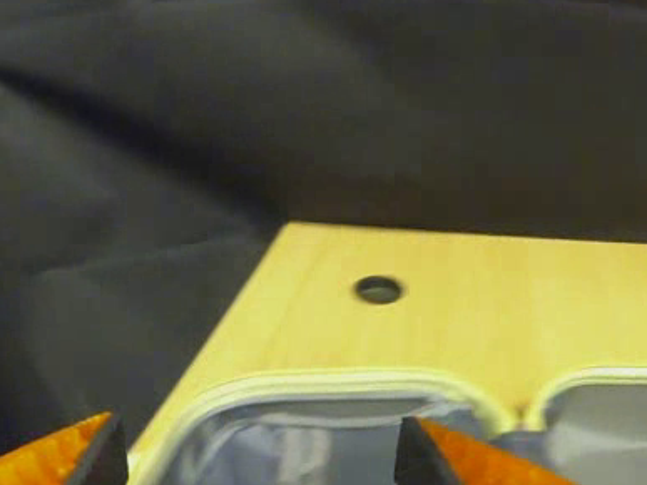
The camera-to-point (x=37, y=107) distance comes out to 48.4 cm.
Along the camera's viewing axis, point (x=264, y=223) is 56.7 cm out.
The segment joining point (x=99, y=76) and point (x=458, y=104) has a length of 34.6 cm.
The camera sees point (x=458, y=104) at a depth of 43.5 cm.
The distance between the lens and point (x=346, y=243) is 47.1 cm.
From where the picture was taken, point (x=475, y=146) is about 46.1 cm away.
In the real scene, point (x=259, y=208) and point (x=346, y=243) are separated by 12.8 cm, point to point.
